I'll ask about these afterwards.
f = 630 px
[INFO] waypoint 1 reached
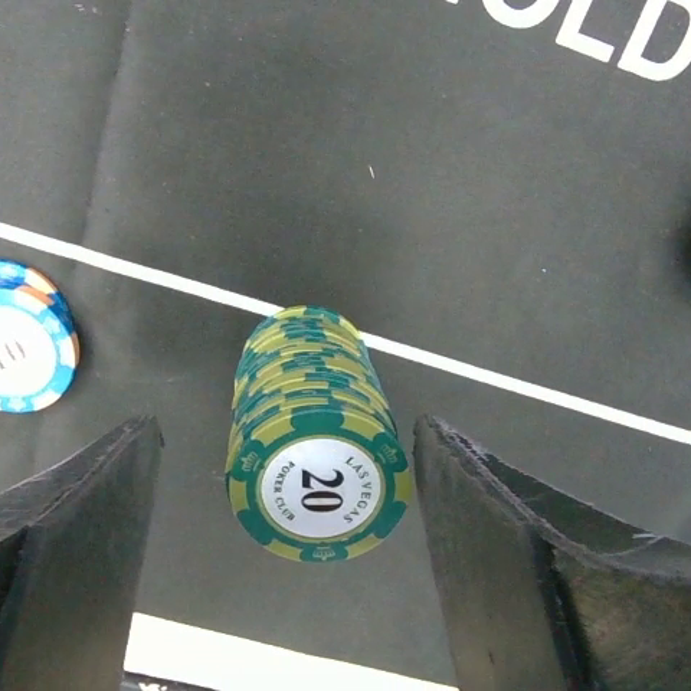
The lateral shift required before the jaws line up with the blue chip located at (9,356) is 8.1 centimetres left.
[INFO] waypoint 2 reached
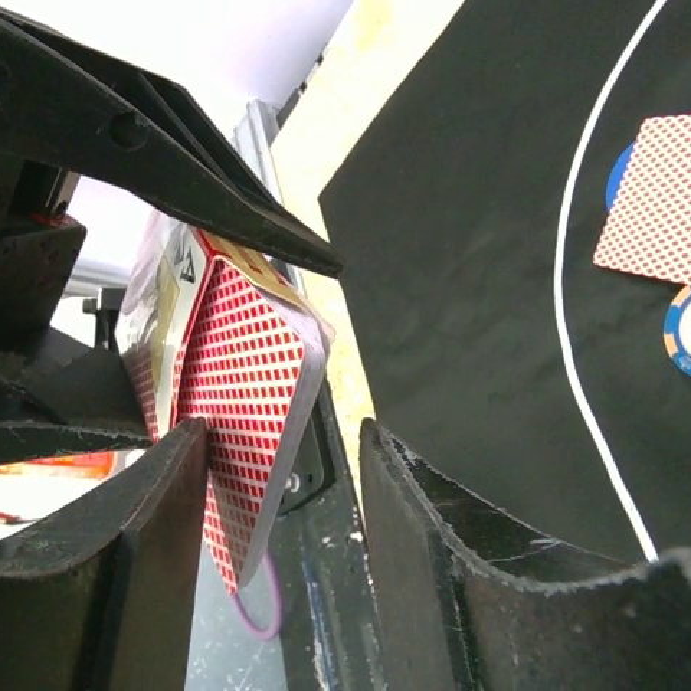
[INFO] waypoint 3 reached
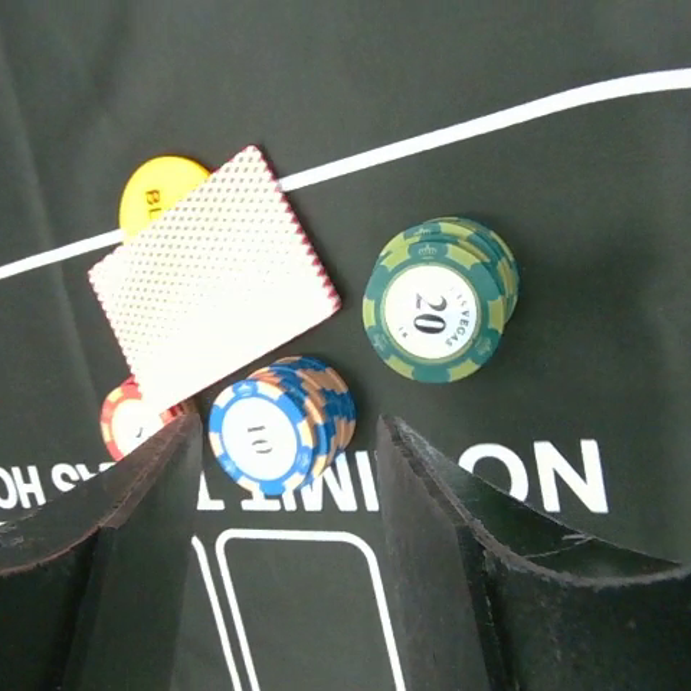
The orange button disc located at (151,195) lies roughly 12.6 centimetres from the fingertips.
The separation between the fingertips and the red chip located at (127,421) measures 11.6 centimetres.
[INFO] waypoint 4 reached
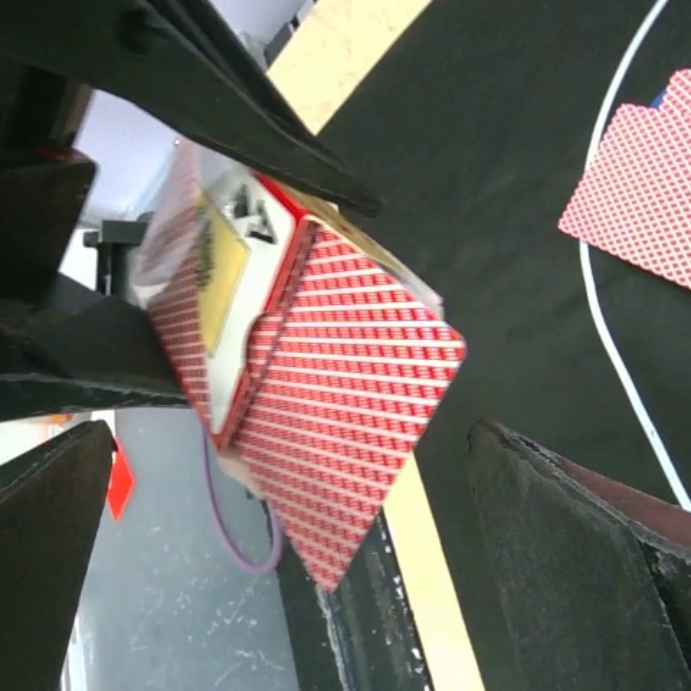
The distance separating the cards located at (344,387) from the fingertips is 3.3 centimetres.
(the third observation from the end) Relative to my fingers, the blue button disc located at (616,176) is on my right.
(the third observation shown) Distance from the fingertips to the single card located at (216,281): 9.4 centimetres.
